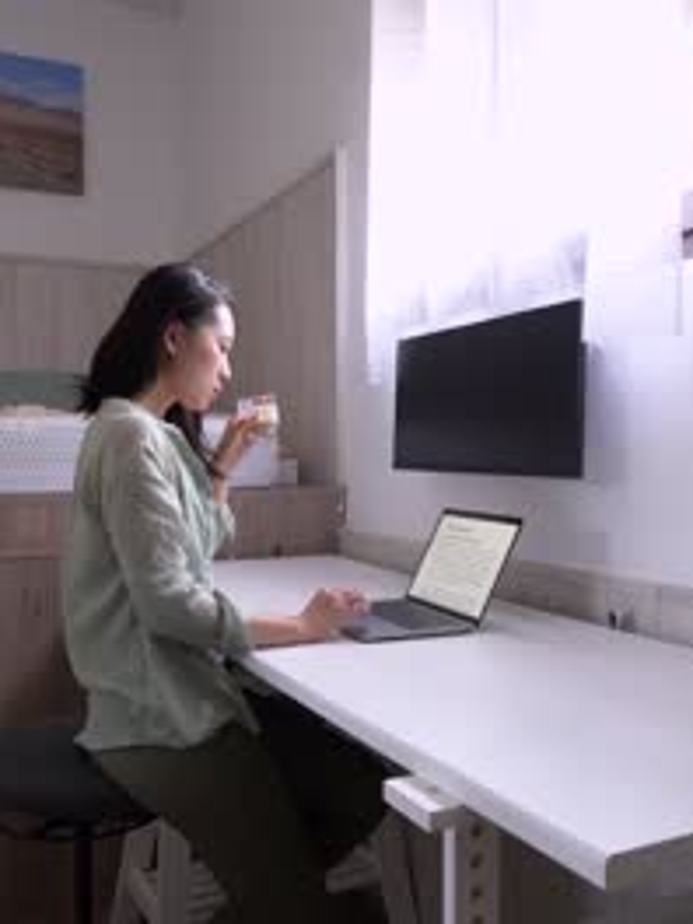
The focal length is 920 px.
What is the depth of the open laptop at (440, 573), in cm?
157.3
